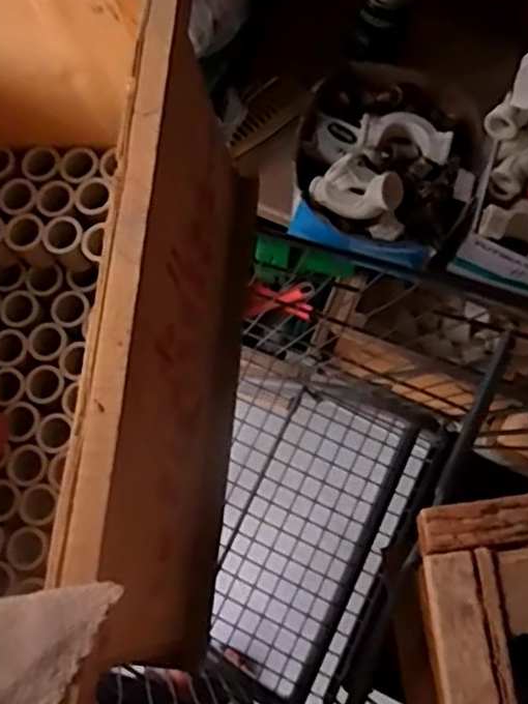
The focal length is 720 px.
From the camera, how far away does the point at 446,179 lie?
81.9cm

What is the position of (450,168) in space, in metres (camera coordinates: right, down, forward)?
(0.212, -0.207, 0.823)

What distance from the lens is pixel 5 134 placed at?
590mm

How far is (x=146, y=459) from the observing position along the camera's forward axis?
1.303 ft

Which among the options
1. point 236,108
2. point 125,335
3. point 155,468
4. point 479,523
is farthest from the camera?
point 236,108

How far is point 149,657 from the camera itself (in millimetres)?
441

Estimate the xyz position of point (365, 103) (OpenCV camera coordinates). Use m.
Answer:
(0.120, -0.291, 0.858)

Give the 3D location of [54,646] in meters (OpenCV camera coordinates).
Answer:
(-0.084, 0.119, 0.286)

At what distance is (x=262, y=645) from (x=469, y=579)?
2.396 feet

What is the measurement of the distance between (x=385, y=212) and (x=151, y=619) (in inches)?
19.41

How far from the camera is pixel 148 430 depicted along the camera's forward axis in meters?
0.391

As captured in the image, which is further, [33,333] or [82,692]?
[33,333]

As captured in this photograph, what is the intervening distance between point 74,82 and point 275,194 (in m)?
0.413

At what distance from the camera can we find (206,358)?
50.8 centimetres

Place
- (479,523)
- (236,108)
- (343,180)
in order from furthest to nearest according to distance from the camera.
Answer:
(236,108) → (343,180) → (479,523)

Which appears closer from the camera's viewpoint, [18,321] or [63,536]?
[63,536]

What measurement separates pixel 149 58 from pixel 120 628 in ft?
0.970

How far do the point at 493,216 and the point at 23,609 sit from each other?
617 mm

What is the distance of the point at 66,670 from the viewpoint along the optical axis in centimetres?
28.4

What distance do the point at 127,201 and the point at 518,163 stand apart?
562mm

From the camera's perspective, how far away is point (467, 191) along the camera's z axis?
819 mm

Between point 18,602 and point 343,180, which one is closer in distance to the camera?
point 18,602

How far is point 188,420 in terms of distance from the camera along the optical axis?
1.555ft
